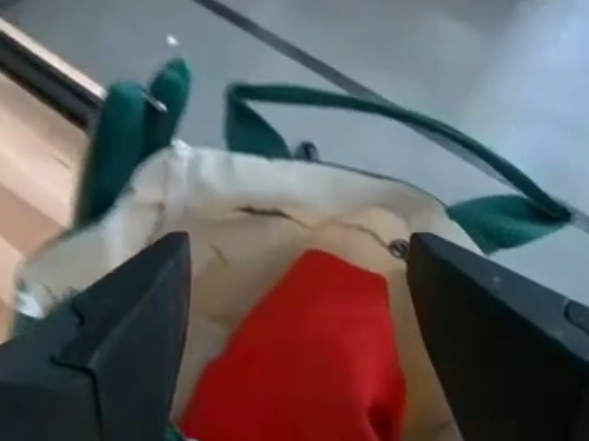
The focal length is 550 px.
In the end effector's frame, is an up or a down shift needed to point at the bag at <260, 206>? down
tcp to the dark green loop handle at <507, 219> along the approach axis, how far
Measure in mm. 105 mm
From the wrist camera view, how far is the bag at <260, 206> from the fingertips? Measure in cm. 11.6 cm
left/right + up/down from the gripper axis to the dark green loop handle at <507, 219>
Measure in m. right: 0.092 m and down: 0.047 m
